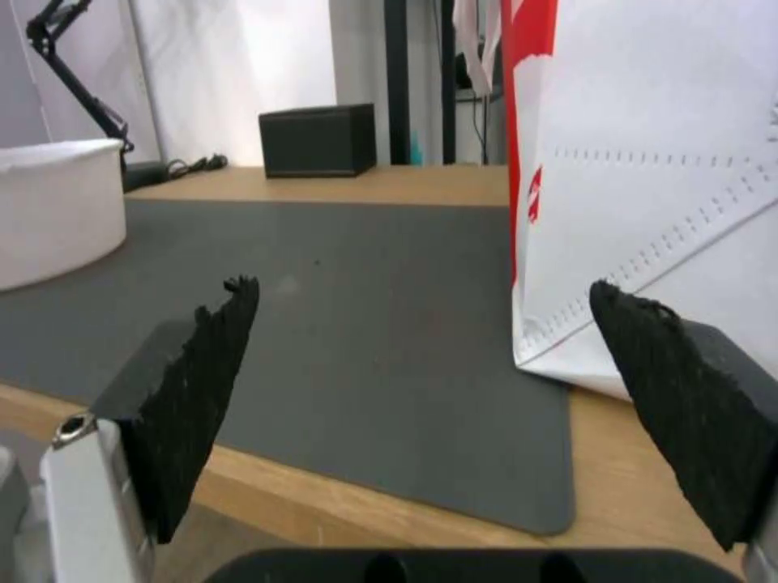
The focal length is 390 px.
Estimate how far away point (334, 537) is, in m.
0.184
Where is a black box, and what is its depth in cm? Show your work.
Location: (317, 140)
Endpoints: (263, 147), (374, 138)
Span in pixels = √((374 - 263)² + (147 - 138)²) = 111 px
True span ≈ 22.8 cm
Distance = focal length × true span / span in pixels = 390 × 22.8 / 111 = 80.1 cm
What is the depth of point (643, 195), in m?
0.181
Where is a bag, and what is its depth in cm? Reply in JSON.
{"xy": [641, 102], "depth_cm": 17.4}
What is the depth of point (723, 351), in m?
0.085
